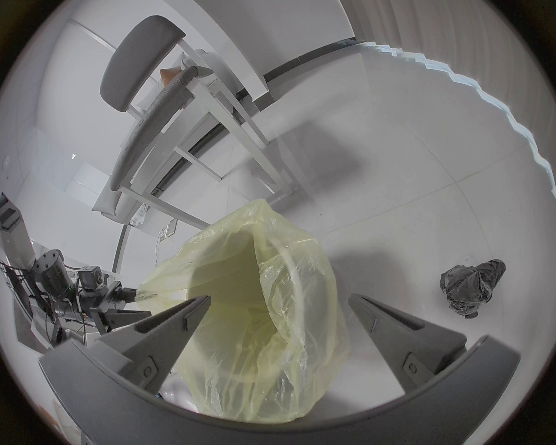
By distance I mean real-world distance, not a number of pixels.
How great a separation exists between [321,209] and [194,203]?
0.79 metres

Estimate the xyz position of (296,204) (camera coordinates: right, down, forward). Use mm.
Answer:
(61, -58, 483)

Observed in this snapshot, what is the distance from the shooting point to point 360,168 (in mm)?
411

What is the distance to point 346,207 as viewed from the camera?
39.4 centimetres

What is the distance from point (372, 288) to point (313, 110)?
31.52 inches

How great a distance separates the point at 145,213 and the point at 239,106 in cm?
205.5

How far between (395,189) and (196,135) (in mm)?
1292

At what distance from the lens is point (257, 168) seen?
671 mm

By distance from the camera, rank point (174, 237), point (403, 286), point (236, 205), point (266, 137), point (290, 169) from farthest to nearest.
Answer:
point (174, 237) → point (266, 137) → point (236, 205) → point (290, 169) → point (403, 286)

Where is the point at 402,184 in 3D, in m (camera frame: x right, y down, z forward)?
(0.340, -0.104, 0.329)

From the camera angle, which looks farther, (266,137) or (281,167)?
(266,137)

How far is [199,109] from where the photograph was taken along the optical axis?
234 mm

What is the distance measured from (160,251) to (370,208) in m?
1.28

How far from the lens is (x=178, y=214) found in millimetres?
441

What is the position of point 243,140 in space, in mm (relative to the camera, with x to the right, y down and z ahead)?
(-79, -191, 318)

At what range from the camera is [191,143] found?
3.379 feet

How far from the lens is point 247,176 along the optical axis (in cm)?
68.5

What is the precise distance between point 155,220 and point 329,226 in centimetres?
158.5

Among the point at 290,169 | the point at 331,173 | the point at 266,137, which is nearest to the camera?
the point at 331,173

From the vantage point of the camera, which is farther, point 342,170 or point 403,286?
point 342,170

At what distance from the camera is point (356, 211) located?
0.38 metres

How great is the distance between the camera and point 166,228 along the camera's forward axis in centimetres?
99.2

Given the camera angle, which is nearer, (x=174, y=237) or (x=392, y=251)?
(x=392, y=251)
